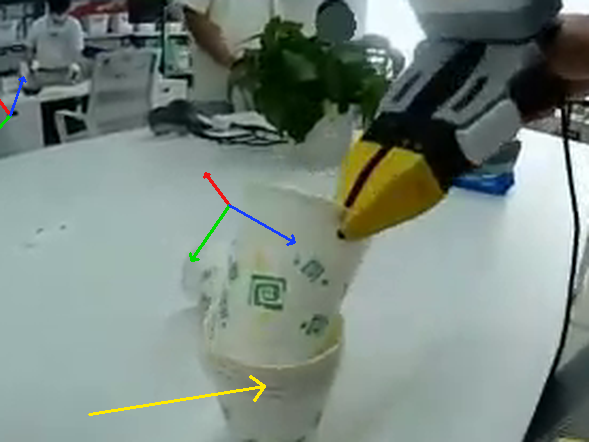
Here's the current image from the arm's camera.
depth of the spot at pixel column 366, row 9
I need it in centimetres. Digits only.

573

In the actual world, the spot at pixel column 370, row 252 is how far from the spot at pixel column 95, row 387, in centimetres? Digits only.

36

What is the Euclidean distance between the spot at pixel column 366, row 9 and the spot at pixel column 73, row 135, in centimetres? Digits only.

476

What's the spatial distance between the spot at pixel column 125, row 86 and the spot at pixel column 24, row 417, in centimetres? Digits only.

244

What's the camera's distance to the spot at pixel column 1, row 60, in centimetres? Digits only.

413

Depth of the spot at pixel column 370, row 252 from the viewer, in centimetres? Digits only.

55

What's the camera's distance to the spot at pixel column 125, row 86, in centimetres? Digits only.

238

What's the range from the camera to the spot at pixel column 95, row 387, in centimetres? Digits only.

30

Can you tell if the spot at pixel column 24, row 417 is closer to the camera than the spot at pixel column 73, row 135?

Yes.

